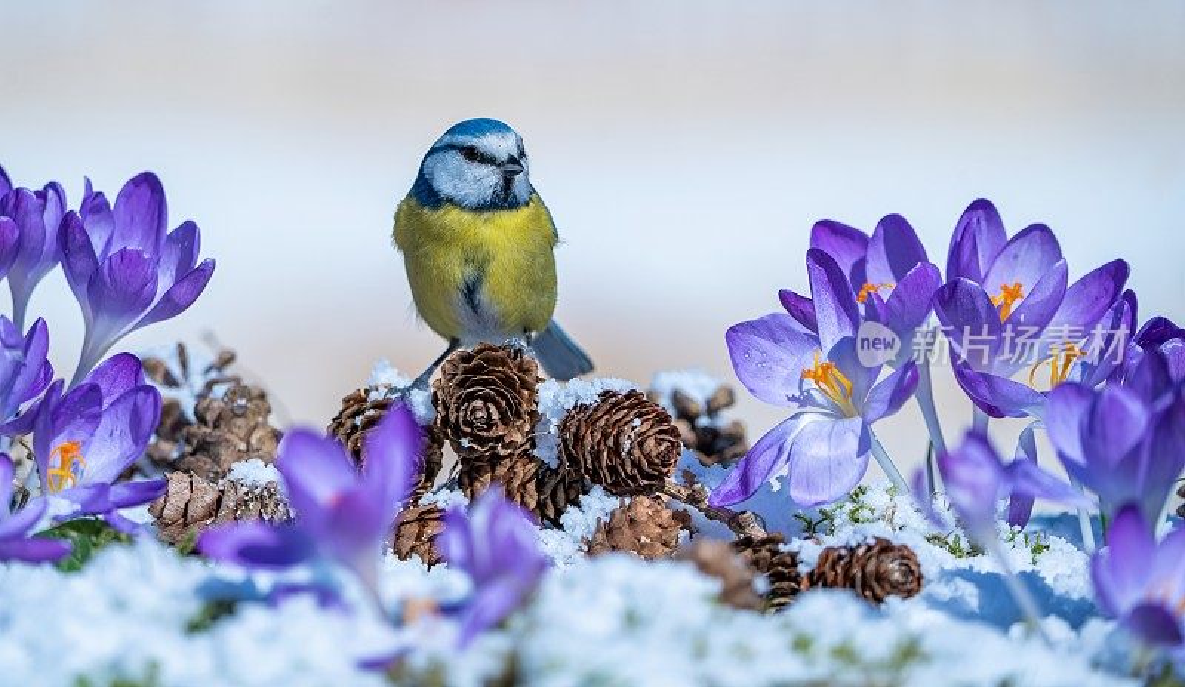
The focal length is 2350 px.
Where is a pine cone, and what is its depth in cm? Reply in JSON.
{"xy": [212, 505], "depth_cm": 79.3}
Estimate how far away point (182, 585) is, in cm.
64.0
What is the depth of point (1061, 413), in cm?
66.3
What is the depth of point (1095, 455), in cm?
65.6
